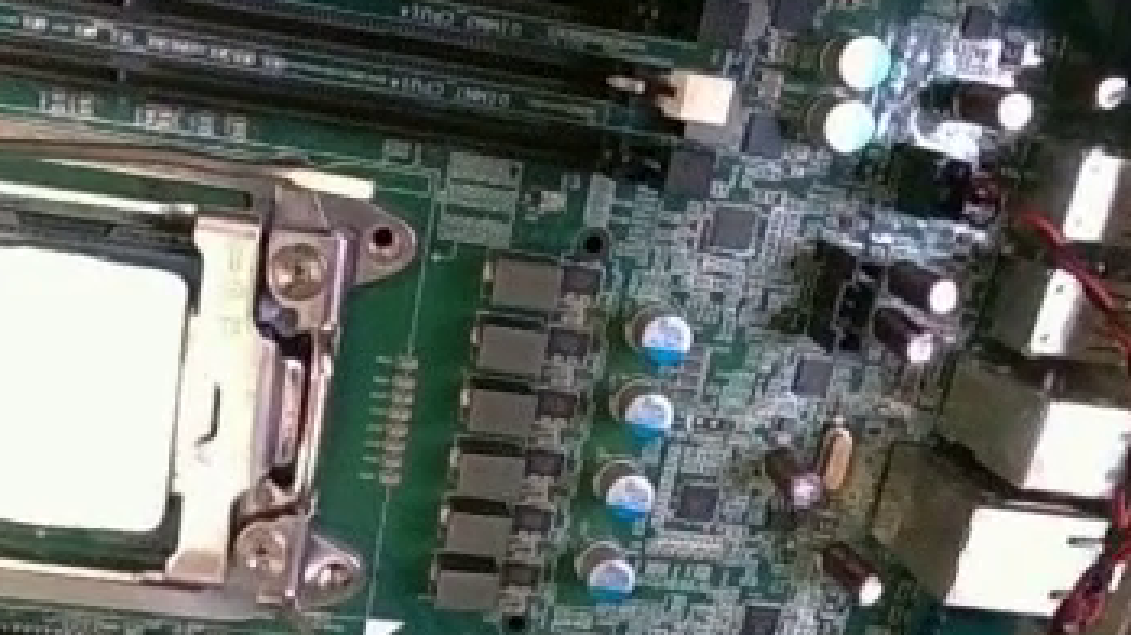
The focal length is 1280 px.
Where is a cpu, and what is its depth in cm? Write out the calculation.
Location: (43, 380)
Endpoints: (15, 521), (43, 251)
Size in pixels = √((43 - 15)² + (521 - 251)²) = 271 px
Actual size ≈ 4.2 cm
Depth = focal length · actual size / size in pixels = 1280 · 4.2 / 271 = 19.8 cm
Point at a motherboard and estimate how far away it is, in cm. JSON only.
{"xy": [763, 370], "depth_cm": 20.8}
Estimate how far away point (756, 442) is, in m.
0.212
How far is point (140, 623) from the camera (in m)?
0.212
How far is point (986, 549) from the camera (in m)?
0.190
